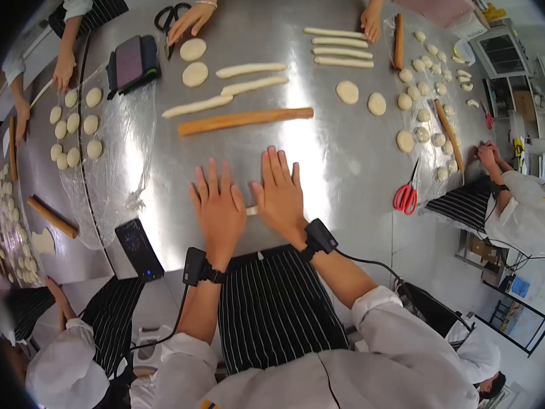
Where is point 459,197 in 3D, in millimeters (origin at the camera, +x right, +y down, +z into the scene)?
(865, -37, 678)

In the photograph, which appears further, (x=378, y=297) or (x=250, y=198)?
(x=250, y=198)

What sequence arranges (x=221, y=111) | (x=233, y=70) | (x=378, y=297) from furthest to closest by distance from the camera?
(x=221, y=111) → (x=233, y=70) → (x=378, y=297)

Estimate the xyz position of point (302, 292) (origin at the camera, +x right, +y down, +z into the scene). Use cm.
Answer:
(9.7, 29.2, 64.5)

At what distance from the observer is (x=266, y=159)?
0.454 m

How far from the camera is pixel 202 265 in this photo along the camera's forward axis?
0.361 metres

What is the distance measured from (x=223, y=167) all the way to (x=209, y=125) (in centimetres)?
9.9

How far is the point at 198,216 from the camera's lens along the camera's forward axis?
1.403 ft

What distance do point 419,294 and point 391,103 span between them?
1723mm

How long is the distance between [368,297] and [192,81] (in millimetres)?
586

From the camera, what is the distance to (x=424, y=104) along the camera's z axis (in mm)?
499

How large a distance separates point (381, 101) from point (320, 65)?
19.8cm

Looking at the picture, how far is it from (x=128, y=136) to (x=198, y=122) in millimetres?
184

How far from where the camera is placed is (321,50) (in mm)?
420

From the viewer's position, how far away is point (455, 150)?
549mm

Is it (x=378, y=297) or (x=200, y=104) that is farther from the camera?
(x=200, y=104)

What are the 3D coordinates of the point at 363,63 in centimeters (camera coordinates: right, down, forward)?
(24.6, -39.6, 44.3)

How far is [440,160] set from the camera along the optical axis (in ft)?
1.789

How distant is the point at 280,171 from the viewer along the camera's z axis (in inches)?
17.97

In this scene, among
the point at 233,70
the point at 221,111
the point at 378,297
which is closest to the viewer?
the point at 378,297

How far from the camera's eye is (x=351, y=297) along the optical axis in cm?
38.2

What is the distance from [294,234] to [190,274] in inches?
8.83
